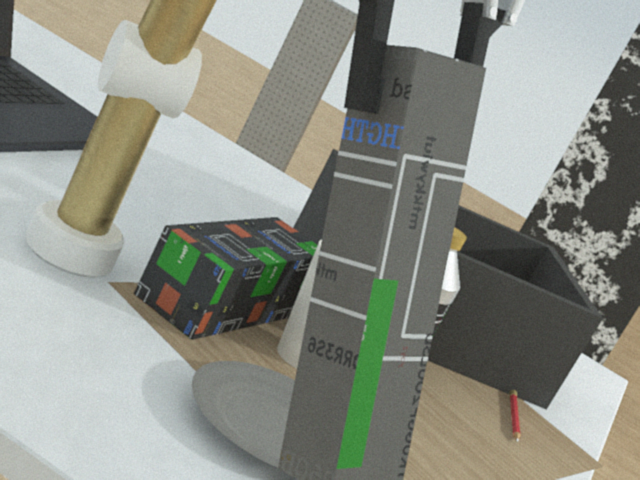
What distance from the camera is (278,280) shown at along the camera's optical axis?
3.495ft

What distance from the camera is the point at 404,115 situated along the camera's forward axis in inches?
18.82

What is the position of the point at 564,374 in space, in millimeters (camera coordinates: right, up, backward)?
(262, -144, -1223)

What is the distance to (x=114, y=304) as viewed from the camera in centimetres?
98.7

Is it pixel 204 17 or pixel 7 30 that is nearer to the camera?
pixel 204 17

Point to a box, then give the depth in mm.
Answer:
[381,271], 486 mm

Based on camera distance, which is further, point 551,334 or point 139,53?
point 551,334

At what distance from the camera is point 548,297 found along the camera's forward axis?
118.7 cm

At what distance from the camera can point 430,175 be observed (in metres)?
0.49

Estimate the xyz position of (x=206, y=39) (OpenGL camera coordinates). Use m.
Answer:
(-0.586, 1.035, -5.891)

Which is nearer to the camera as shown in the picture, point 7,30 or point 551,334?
point 551,334

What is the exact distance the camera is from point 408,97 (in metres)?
0.48

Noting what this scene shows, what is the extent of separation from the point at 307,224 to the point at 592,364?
1.436 feet

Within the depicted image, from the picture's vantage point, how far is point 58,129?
128.3cm

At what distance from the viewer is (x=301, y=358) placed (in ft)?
1.68

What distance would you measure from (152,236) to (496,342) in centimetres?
37.6

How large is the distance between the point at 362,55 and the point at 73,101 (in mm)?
979

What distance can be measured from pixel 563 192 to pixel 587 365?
93.55 inches
